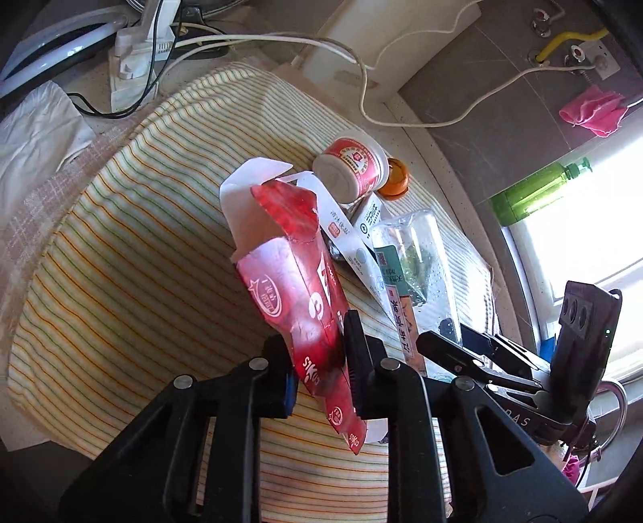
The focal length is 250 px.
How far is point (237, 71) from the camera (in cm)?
23.6
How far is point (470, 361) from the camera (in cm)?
13.3
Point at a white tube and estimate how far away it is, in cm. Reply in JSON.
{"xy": [346, 237], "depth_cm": 19.8}
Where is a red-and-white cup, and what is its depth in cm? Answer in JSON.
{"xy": [354, 165], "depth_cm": 20.9}
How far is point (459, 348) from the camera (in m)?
0.144
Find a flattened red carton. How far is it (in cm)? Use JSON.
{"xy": [297, 290], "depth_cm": 8.2}
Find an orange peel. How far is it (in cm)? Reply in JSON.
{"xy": [396, 183], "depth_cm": 28.6}
